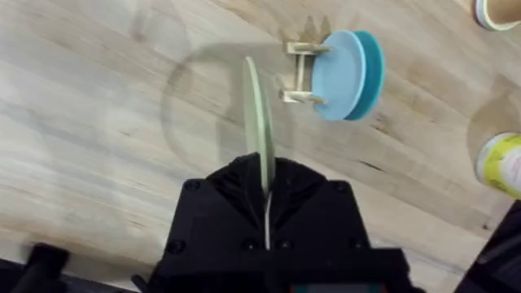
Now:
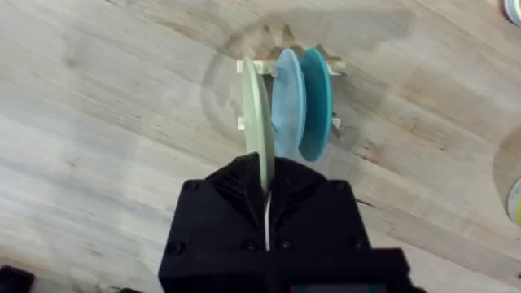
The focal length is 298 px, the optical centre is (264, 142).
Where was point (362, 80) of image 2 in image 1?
hidden
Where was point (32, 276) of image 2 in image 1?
[67, 252]
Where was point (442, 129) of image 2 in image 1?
[433, 106]
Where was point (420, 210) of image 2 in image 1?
[416, 173]
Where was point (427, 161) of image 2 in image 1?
[422, 132]
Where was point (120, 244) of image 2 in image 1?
[164, 213]
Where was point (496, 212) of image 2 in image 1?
[468, 173]
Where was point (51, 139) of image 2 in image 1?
[109, 109]
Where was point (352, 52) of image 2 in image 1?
hidden
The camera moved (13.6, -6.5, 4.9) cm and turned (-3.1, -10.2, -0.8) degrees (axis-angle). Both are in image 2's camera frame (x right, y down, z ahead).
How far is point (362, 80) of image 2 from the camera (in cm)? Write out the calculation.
In image 1: hidden, so can't triangulate
Depth ≈ 36.4 cm
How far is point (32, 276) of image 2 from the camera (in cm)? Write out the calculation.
In image 1: (67, 252)
Lens distortion: small
With the camera's turn undone = (67, 252) rotated by (3.1, 10.2, 0.8) degrees = (137, 223)
Shift in x = 137 − 32 = 105 px
Pixels from centre = 137 − 264 = -127 px
Depth = (focal length × move right − pixels from centre × move ahead) ÷ shift = (298 × 13.6 − (-127) × 4.9) ÷ 105 = (4052.8 − (-622.3)) ÷ 105 = 4675.1 ÷ 105 = 44.5 cm
